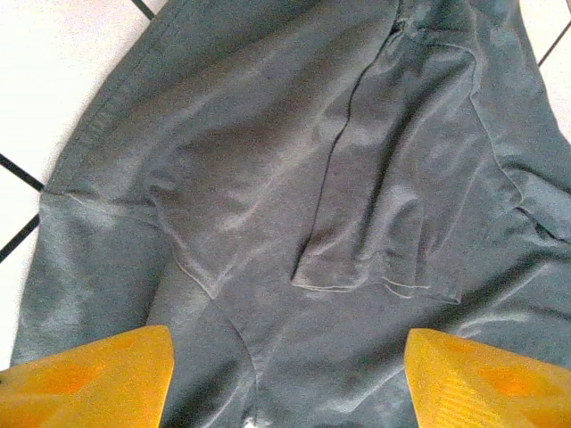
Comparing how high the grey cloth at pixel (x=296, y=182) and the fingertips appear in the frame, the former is higher.
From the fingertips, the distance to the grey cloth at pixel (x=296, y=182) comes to 0.15 m.
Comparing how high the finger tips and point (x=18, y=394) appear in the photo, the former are higher.
